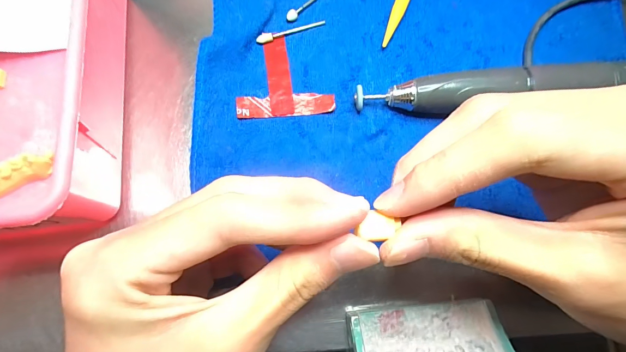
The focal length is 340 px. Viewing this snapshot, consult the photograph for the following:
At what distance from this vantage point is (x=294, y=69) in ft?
0.693

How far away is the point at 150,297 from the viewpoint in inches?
4.09

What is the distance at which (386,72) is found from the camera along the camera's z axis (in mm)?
215

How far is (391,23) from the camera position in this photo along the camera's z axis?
0.219 m

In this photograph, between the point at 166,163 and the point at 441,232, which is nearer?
the point at 441,232

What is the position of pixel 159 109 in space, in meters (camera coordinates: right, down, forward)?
(-0.093, -0.040, 0.203)

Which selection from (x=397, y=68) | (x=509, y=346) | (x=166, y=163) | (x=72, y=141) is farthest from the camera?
(x=397, y=68)

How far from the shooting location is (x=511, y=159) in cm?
9.0

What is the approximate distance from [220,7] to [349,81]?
3.91 inches

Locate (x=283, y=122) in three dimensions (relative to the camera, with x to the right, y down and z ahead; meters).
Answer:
(-0.018, -0.032, 0.202)

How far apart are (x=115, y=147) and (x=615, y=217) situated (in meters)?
0.212

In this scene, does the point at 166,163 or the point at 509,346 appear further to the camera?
the point at 166,163

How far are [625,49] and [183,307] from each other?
0.308m

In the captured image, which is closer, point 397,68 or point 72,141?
point 72,141

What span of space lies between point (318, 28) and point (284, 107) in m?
0.062

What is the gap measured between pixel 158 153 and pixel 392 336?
16.3 cm

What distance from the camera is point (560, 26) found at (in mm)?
231

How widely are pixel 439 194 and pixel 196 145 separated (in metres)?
0.144

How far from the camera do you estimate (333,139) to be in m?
0.200

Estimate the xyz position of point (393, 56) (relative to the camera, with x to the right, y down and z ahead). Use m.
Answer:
(0.052, -0.078, 0.218)

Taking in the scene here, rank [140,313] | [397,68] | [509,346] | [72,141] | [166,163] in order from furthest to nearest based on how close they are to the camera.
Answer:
1. [397,68]
2. [166,163]
3. [509,346]
4. [72,141]
5. [140,313]

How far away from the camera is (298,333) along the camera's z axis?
18.5cm

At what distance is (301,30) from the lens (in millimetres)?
220
